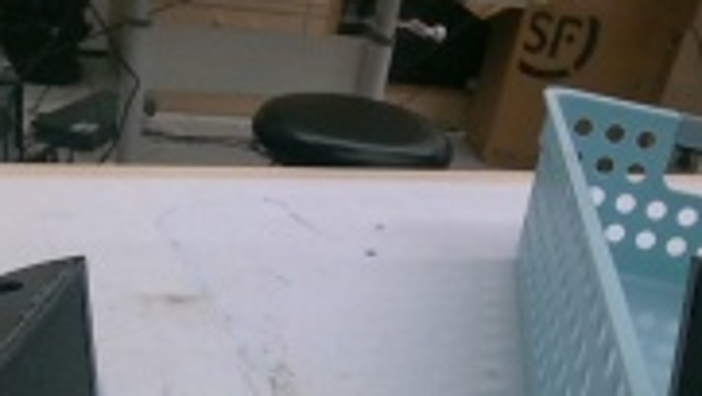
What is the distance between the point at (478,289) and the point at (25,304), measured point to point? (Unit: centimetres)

31.6

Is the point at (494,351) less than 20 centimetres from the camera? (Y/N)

N

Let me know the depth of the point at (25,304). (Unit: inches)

3.3

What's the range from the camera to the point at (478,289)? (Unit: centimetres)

38.5

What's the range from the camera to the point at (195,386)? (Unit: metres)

0.275

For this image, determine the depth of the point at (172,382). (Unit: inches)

10.8

